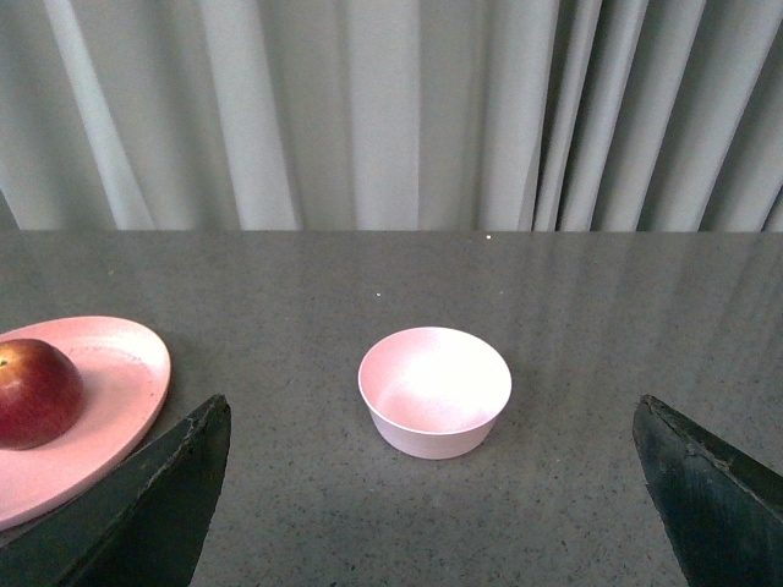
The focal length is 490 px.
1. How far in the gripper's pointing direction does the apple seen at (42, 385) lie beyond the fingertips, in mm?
Approximately 203 millimetres
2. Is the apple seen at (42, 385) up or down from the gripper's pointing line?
Down
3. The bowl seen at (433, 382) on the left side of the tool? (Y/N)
N
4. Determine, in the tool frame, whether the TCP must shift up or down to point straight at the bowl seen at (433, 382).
Down
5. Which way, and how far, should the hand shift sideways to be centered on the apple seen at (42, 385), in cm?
27.0 centimetres left
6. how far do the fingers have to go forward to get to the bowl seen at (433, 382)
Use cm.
Approximately 26.9 centimetres
